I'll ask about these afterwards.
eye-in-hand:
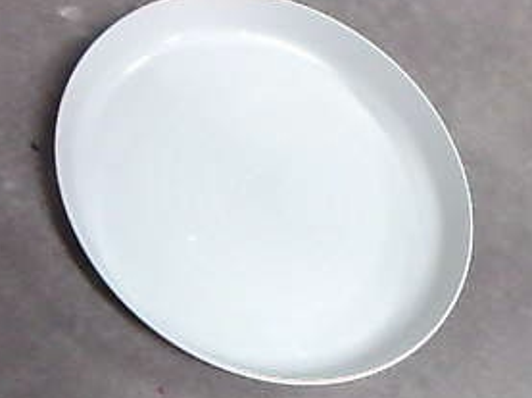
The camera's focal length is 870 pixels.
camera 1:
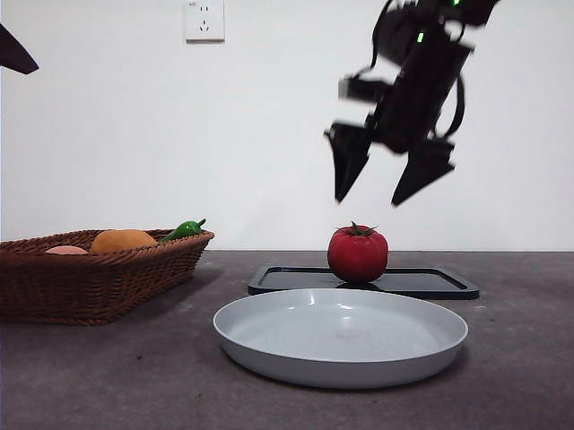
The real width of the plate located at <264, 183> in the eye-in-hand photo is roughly 18.8 cm.
